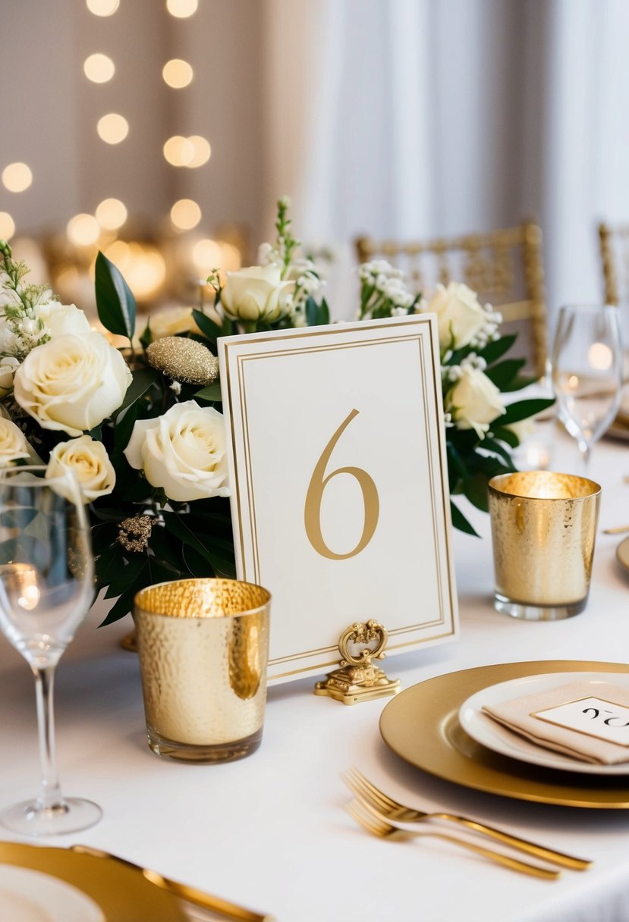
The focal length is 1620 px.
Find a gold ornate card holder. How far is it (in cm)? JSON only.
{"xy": [360, 666], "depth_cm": 84.1}
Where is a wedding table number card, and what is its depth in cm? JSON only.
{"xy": [341, 483], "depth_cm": 84.6}
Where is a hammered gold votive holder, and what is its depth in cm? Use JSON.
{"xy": [203, 667], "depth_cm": 73.8}
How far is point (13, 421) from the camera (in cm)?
82.4
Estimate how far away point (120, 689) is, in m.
0.86
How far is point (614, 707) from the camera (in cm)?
76.5
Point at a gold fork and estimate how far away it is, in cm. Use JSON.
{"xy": [479, 827], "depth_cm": 69.5}
